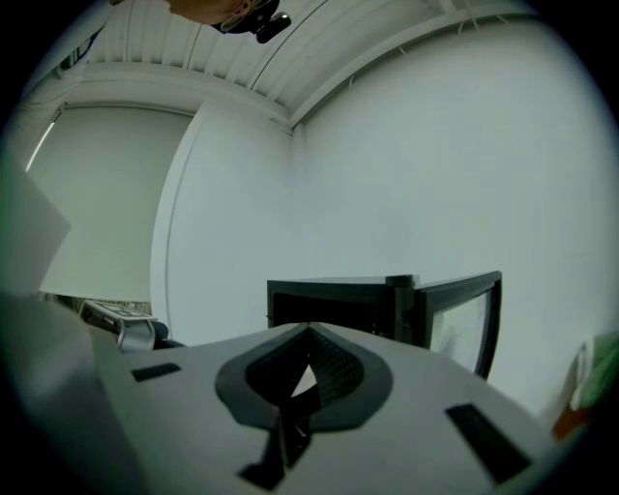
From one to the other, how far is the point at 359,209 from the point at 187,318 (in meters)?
1.256

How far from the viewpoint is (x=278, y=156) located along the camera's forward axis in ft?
4.200

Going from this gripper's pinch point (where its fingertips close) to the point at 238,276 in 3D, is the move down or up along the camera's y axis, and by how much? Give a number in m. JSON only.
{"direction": "down", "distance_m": 0.134}

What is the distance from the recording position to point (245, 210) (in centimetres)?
101.7

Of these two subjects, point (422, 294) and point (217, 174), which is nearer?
point (422, 294)

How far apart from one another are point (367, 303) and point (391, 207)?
0.687 meters

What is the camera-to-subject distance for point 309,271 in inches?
43.29

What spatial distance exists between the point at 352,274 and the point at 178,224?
112.9cm

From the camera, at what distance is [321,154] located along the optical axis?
1141 mm

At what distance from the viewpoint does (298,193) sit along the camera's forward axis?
1.267 meters

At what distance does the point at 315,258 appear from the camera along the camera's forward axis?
1.068 m

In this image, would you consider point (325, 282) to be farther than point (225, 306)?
No

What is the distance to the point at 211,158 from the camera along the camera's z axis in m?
0.876

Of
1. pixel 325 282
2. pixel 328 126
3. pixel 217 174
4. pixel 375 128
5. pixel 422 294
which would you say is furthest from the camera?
pixel 328 126

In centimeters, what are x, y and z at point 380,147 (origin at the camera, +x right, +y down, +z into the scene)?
(44.8, -64.8, 77.1)

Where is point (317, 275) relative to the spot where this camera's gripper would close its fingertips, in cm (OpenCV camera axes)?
(6.0, 13.9, 93.8)

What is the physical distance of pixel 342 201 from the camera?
0.952m

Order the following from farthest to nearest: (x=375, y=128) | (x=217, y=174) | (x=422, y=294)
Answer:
(x=217, y=174)
(x=375, y=128)
(x=422, y=294)

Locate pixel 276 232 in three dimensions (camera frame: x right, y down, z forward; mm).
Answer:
(-277, -130, 1158)

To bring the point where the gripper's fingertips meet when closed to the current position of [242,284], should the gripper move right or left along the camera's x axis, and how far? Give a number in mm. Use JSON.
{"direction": "left", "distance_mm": 460}

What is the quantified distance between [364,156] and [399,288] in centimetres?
100.0

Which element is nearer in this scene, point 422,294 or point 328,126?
point 422,294

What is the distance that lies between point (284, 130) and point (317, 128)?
1.429 feet

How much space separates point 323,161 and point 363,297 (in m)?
1.192

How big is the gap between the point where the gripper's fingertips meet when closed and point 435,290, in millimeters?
158

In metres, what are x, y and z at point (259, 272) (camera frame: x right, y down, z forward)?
(-0.371, 0.172, 1.027)

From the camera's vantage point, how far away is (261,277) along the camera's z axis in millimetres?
1029
